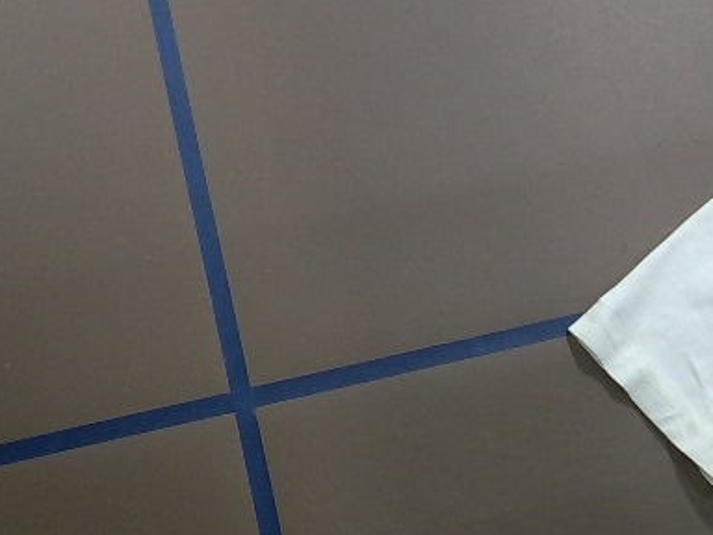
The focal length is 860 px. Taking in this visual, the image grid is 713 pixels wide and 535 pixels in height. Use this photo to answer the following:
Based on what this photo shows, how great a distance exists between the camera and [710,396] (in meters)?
0.42

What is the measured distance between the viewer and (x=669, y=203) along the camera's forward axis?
0.45 m

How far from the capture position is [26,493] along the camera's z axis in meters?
0.40

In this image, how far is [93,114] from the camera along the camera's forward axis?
1.456 ft

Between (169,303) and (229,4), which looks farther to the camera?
(229,4)

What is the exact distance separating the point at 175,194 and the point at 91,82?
7.2 cm

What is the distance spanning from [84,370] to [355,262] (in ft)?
0.46

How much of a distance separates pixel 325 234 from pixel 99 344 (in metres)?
0.12

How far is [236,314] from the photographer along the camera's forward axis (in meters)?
0.42

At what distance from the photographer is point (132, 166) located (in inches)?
17.27

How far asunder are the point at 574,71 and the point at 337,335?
0.19 m

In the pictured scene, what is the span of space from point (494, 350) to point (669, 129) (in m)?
0.15

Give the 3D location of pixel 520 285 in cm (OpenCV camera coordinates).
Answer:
(8.3, 0.9, 43.4)

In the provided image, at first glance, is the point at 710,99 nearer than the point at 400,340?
No

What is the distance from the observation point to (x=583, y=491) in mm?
413

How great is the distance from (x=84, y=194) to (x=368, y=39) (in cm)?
16.5

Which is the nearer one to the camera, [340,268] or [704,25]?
[340,268]

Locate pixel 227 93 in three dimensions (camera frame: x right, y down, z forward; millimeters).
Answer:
(-66, -88, 449)

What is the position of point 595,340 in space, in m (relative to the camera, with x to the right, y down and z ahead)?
(0.119, 0.037, 0.428)

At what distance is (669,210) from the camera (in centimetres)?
44.7

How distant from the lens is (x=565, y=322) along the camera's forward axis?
43.1cm
